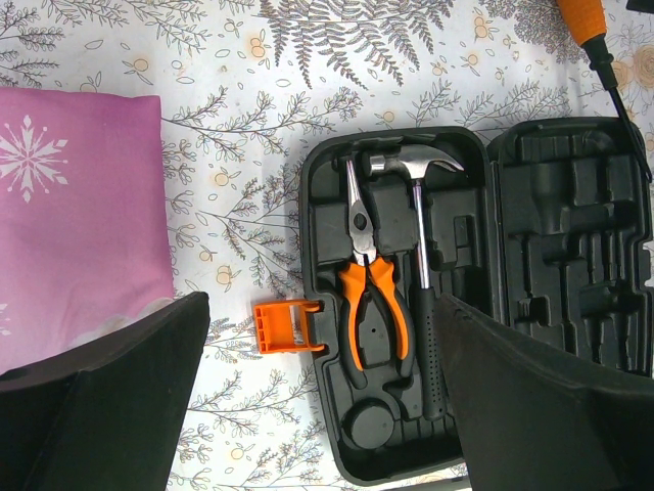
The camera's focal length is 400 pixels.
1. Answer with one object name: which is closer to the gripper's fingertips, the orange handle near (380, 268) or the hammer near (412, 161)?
the orange handle
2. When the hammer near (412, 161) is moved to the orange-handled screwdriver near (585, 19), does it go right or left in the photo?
right
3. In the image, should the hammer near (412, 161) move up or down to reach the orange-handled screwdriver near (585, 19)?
up
